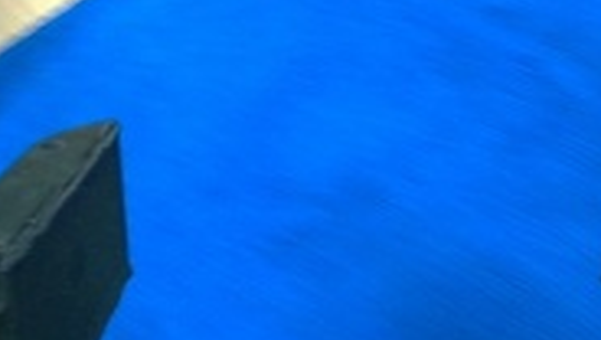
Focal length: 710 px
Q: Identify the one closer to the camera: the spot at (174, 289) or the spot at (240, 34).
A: spot at (174, 289)
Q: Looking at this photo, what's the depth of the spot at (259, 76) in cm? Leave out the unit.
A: 20.0
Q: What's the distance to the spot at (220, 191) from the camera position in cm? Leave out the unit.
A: 18.5
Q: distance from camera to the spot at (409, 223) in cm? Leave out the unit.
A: 17.0
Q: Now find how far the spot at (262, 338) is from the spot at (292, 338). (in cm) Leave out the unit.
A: 0.7
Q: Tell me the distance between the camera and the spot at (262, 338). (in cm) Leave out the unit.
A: 16.3
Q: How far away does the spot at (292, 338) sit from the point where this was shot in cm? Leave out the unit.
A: 16.2
